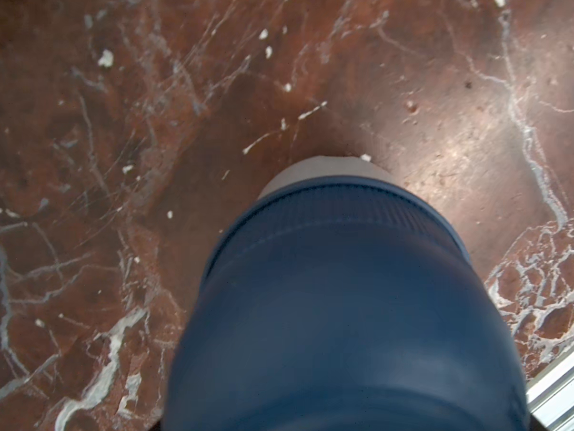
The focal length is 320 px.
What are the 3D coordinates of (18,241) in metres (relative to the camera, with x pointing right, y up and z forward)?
(-0.127, -0.012, 0.180)

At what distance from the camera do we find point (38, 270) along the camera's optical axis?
185mm

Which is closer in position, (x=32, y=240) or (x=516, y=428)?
(x=516, y=428)

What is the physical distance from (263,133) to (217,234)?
53 millimetres

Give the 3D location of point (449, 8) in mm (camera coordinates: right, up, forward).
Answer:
(67, 80, 125)

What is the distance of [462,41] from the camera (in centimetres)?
12.8

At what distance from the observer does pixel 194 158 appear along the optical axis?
0.514 feet

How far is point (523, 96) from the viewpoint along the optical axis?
5.18 inches

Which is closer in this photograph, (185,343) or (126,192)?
(185,343)

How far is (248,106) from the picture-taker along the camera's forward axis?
5.77 inches

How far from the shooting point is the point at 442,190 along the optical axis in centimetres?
15.0

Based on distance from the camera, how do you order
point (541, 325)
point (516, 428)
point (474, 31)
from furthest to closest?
point (541, 325) > point (474, 31) > point (516, 428)

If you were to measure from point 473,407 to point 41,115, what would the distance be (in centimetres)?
18.6

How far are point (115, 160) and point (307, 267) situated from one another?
0.132 metres

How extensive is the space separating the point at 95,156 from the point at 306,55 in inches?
4.05

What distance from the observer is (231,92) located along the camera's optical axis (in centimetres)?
14.5

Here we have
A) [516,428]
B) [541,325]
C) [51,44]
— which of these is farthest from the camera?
[541,325]

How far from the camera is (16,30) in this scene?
14.6 cm

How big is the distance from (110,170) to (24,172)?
3.7 centimetres

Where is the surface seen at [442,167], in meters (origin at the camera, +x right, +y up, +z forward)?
(0.076, 0.022, 0.146)

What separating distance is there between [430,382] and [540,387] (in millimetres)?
218

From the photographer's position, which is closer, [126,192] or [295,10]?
[295,10]

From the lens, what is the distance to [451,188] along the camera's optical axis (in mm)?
149
